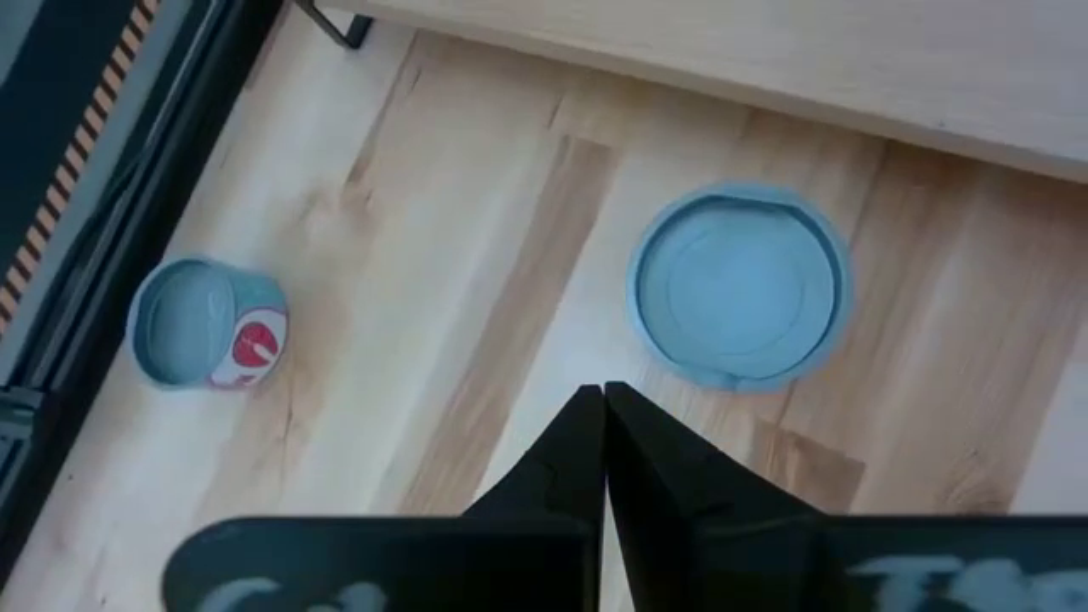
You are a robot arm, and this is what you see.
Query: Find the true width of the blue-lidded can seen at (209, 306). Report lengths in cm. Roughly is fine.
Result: Probably around 7 centimetres.
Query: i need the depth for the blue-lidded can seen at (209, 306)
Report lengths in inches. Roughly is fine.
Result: Roughly 10 inches from the viewpoint.
